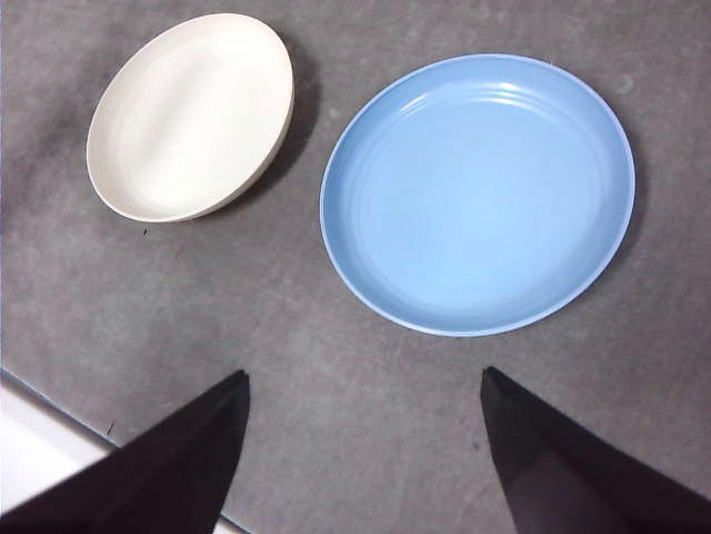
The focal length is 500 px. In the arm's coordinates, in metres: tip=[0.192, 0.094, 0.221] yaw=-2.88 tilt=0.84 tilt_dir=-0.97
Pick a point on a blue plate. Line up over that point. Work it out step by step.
Blue plate: pixel (478, 191)
Going straight down, the gripper lands at: (480, 446)
Offset right in the image ≈ 0.014 m
Offset up in the image ≈ 0.163 m
Image right, in the arm's axes = (cos(yaw), sin(yaw)) = (cos(-2.88), sin(-2.88)) = (-0.966, -0.259)
Image up, in the arm's axes = (-sin(yaw), cos(yaw)) = (0.259, -0.966)
Move = offset right × image right + offset up × image up = 0.014 × (-0.966, -0.259) + 0.163 × (0.259, -0.966) = (0.029, -0.161) m
Target = tip + move = (0.192, 0.094) + (0.029, -0.161) = (0.221, -0.067) m
Distance to move = √(0.029² + (-0.161)²) = 0.164 m
Lined up to begin with (within 0.02 m)? 0.164 ≥ 0.02, so no
